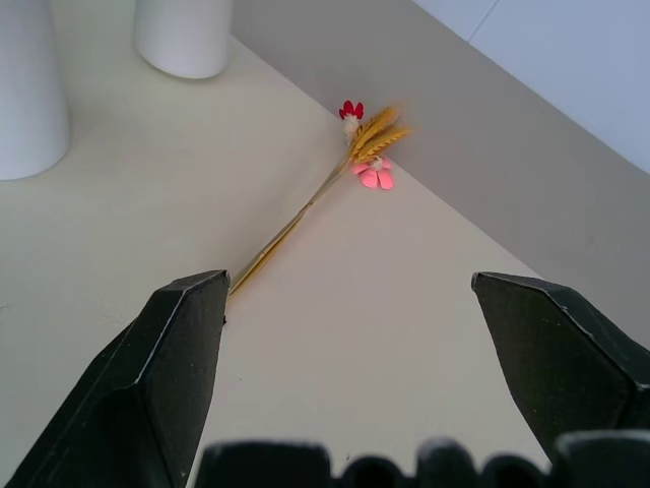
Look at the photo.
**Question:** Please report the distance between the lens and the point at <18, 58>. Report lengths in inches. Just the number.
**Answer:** 7.7

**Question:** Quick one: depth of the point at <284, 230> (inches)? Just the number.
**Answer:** 12.4

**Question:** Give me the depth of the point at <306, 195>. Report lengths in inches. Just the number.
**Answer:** 13.8

